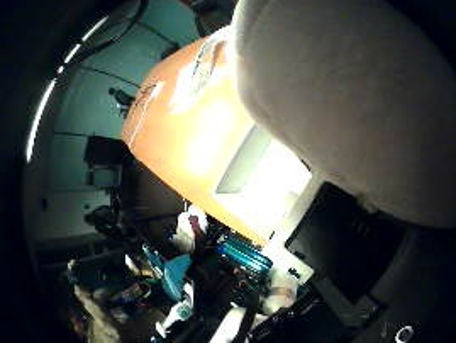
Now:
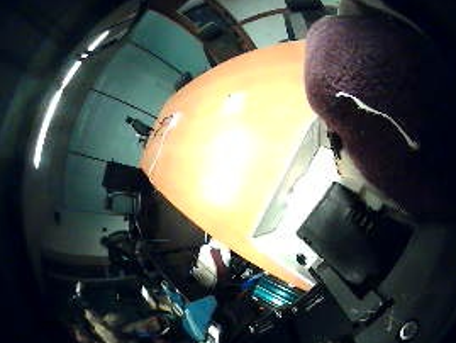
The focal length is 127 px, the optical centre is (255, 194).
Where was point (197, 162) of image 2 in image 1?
[176, 130]
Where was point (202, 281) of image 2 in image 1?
[181, 247]
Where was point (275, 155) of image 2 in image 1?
[246, 125]
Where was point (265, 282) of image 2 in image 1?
[233, 241]
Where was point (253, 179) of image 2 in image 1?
[225, 146]
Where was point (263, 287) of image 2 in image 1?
[231, 246]
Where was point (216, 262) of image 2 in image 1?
[193, 228]
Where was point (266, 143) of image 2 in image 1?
[240, 114]
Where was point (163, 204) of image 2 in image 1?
[143, 174]
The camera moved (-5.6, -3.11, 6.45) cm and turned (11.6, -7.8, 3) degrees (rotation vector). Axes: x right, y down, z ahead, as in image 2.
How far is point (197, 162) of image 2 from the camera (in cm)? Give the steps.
Match in image 1: (176, 130)
Lens distortion: too large to triangulate
Estimated depth ≈ 69.4 cm
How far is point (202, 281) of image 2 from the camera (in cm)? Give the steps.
Match in image 1: (181, 247)
Lens distortion: too large to triangulate
Estimated depth ≈ 103.3 cm
